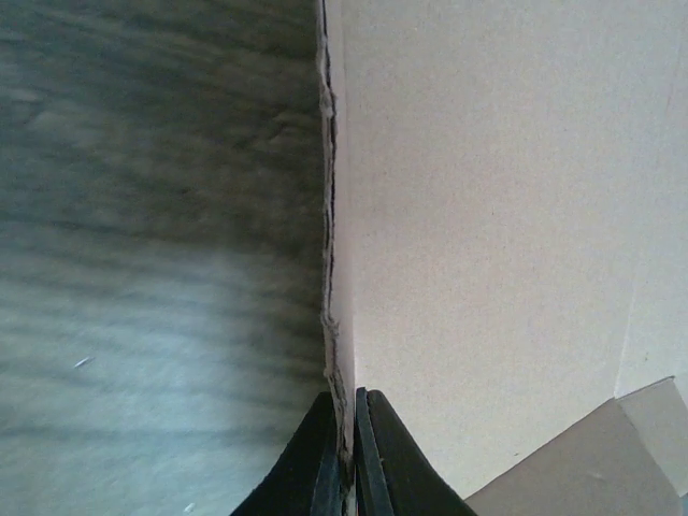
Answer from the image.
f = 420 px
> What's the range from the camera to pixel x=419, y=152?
153 mm
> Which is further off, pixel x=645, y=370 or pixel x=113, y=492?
pixel x=645, y=370
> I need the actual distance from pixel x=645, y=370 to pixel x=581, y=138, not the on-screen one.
169 mm
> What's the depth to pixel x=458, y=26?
144 mm
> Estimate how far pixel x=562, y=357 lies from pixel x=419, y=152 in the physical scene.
146 mm
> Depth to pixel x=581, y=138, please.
186 mm
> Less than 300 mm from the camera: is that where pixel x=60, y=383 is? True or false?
true
